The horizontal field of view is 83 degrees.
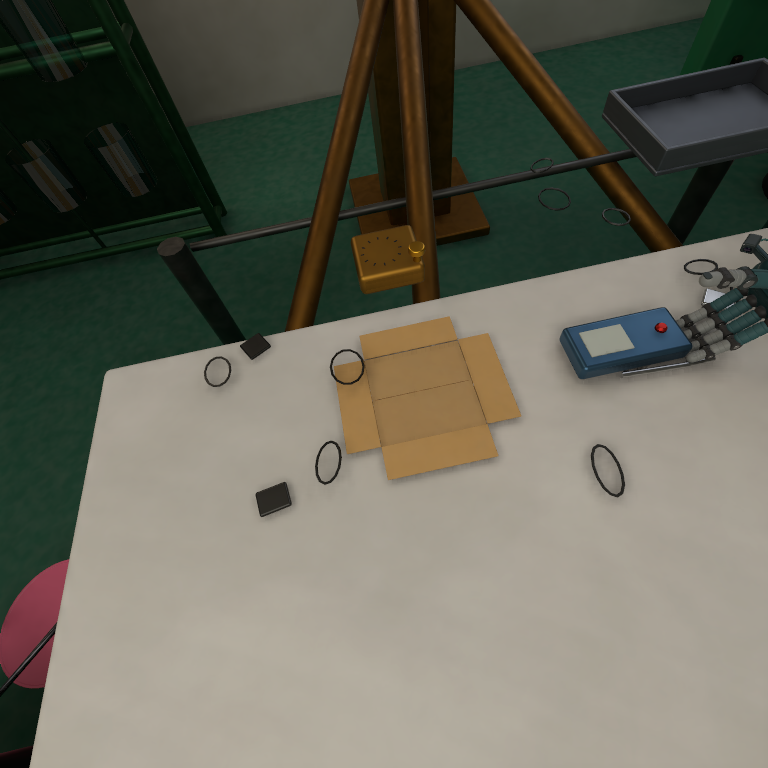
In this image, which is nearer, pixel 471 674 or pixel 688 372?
pixel 471 674

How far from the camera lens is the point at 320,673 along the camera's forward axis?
0.534 m

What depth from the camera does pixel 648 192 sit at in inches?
77.29

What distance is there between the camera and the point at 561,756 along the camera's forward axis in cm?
47.0

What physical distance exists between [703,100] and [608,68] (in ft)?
6.519

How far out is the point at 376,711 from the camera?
0.508 m

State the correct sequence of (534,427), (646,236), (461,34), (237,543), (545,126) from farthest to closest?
1. (461,34)
2. (545,126)
3. (646,236)
4. (534,427)
5. (237,543)

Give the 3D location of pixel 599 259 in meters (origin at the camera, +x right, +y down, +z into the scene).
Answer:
(0.892, -0.515, 1.787)

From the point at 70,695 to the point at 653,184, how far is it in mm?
2547

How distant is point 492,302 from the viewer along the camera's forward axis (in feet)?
2.649

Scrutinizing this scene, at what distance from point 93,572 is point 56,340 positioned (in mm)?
1672

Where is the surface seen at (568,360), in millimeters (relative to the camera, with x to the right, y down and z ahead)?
(310, -40, 726)

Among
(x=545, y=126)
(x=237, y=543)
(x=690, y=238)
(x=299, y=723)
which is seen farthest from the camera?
(x=545, y=126)

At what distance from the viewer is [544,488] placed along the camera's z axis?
0.621 m

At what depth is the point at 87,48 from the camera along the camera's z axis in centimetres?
143.2

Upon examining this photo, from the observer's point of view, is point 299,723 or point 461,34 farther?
point 461,34

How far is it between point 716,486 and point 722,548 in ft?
0.276

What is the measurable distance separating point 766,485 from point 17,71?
2.273 m

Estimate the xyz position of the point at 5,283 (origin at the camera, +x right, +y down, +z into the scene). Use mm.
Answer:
(-1858, -493, 2119)

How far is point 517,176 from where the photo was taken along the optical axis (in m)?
1.141

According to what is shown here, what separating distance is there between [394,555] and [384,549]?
0.63 inches

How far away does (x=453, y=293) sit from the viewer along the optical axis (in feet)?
5.828
